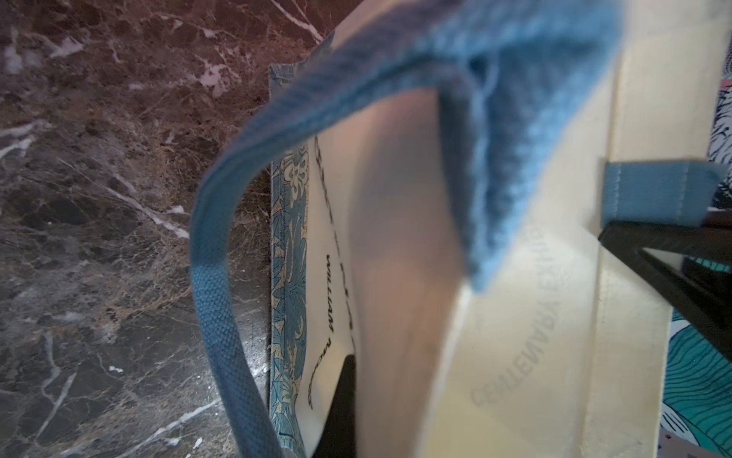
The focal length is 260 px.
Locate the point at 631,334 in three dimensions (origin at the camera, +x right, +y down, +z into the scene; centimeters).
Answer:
(15.8, 6.1, 14.9)

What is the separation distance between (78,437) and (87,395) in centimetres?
3.0

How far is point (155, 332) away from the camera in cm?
21.6

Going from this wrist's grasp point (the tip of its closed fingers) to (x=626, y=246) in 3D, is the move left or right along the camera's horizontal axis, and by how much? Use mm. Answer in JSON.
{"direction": "right", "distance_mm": 138}

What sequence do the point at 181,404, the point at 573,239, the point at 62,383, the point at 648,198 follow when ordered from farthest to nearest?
1. the point at 181,404
2. the point at 62,383
3. the point at 573,239
4. the point at 648,198

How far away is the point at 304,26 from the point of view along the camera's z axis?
0.872ft

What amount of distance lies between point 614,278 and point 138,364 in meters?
0.344

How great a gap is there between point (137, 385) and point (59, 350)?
5.8 centimetres

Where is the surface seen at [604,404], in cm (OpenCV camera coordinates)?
(14.9, 10.4, 15.6)

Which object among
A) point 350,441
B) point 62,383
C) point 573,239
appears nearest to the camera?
point 350,441

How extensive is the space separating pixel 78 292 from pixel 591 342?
35.4 cm

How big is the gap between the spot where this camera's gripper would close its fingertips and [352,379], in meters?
0.016

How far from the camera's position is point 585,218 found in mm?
143

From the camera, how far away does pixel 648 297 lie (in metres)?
0.142

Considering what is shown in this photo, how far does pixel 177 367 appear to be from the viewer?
22.5 cm

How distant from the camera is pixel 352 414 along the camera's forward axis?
0.067 m

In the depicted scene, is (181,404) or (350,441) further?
(181,404)

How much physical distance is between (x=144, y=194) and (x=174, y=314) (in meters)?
0.099

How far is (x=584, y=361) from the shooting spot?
6.16 inches

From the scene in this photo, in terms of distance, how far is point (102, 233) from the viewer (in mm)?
198

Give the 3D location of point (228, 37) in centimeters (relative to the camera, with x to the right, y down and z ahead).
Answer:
(-11.9, -15.6, 23.3)

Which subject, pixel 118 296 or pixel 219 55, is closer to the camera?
pixel 118 296

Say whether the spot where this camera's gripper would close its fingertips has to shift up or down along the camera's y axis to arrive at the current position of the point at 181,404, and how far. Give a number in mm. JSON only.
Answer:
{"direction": "down", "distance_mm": 101}

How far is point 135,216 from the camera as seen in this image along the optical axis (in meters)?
0.207

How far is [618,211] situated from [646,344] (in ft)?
0.263

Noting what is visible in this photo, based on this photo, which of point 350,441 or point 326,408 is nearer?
point 350,441

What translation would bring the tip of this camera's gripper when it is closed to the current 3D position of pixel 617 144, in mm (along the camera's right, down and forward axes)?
(126, -86, 30)
